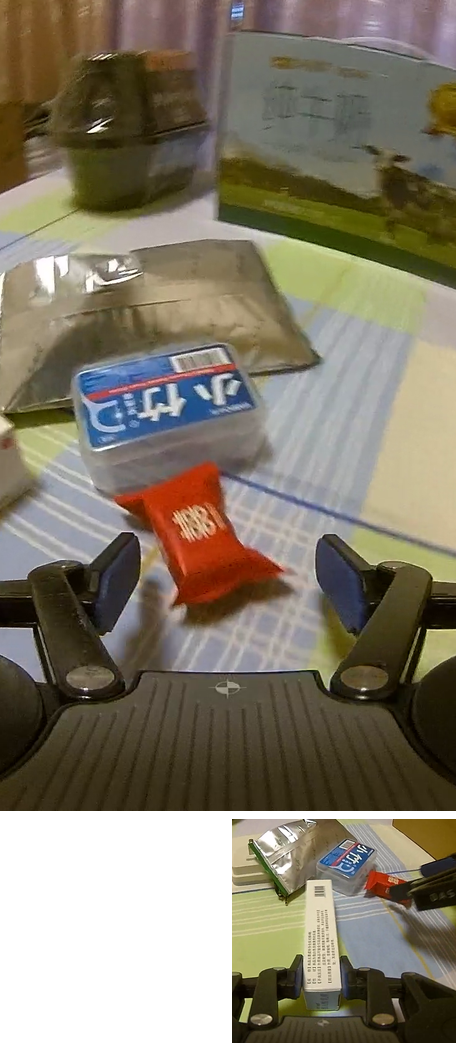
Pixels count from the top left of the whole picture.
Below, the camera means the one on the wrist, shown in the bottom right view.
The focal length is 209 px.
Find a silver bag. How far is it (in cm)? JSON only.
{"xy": [296, 849], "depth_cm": 25.8}
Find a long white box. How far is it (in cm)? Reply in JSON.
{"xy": [320, 933], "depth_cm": 15.8}
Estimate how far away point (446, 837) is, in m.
0.295
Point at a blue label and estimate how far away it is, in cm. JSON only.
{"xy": [345, 862], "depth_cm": 25.9}
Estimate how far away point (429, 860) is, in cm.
33.6
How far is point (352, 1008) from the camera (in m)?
0.154
